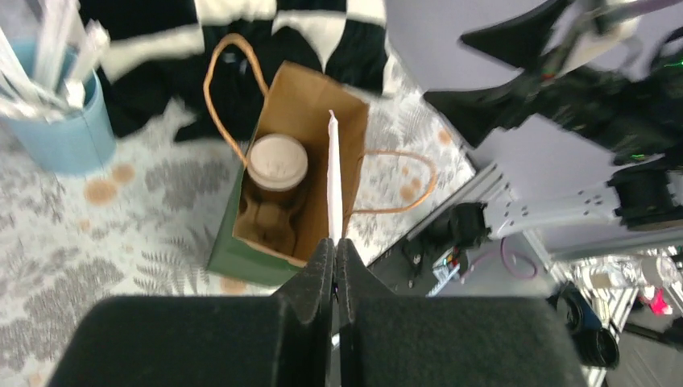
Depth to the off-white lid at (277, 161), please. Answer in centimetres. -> 50.8
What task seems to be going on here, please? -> A gripper holding something thin and white over an open box seems to be packing the box.
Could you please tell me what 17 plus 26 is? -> It is 43.
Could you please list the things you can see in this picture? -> There is an open box with looped handles and a round pale item inside, a blue container of white wrapped items, a black and white checked cloth, a patterned tablecloth, a dark gripper and parts of a robot arm.
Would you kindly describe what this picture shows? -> A dark gripper holds a thin white item above an open box with looped handles on a patterned tablecloth, with a blue container to the left and robot arm parts to the right.
